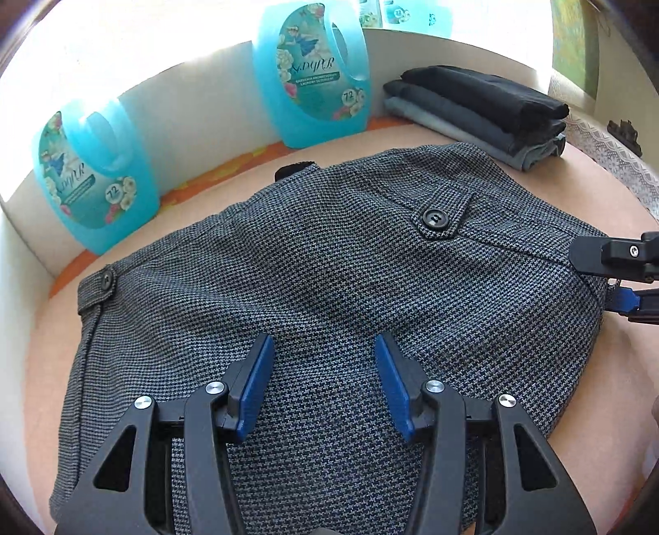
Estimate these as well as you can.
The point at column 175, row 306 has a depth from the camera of 13.7 cm.
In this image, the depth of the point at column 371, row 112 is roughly 37.8 cm.
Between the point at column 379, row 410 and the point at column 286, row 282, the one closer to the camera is the point at column 379, row 410.
